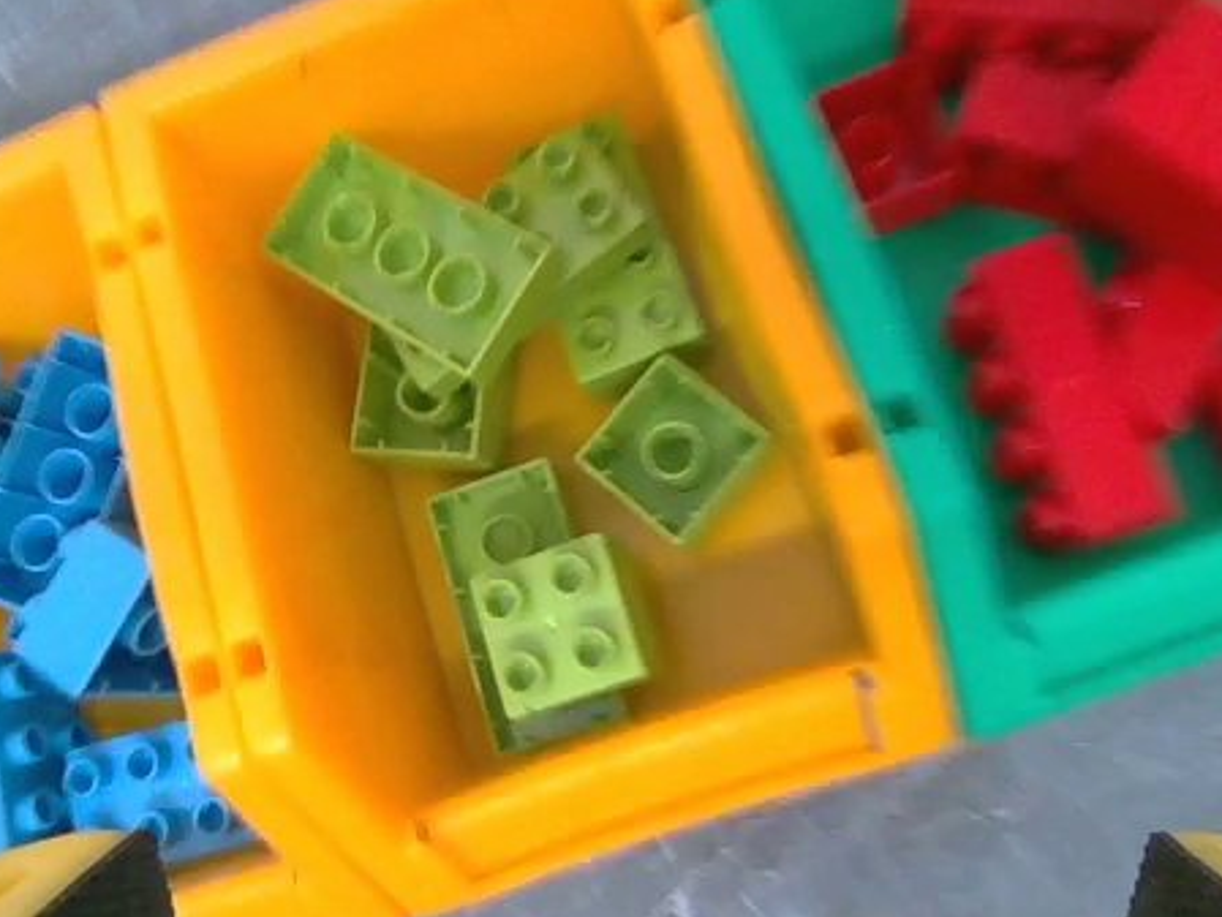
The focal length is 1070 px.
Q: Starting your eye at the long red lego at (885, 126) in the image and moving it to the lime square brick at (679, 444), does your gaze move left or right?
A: left
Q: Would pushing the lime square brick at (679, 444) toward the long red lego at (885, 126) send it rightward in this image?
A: yes
